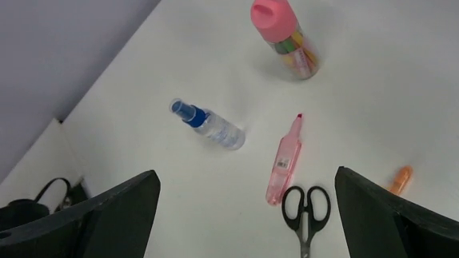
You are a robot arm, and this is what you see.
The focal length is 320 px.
the scissors near <305, 218> along-axis offset from the fingertips: 80 mm
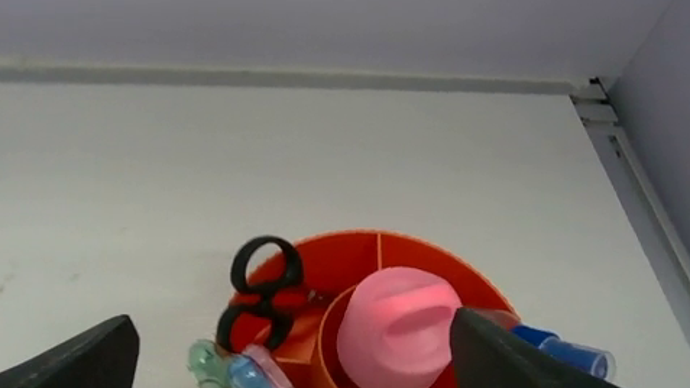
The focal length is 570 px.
the pink-capped bottle near <397, 329> along-axis offset from the fingertips: 23 mm
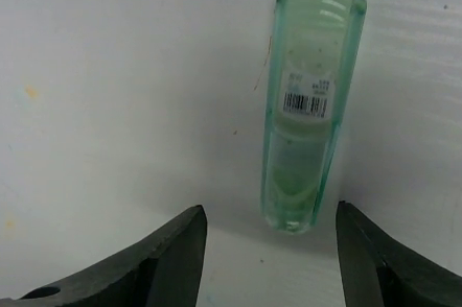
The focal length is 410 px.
the green pen near <303, 118> along-axis offset from the fingertips: 13 mm
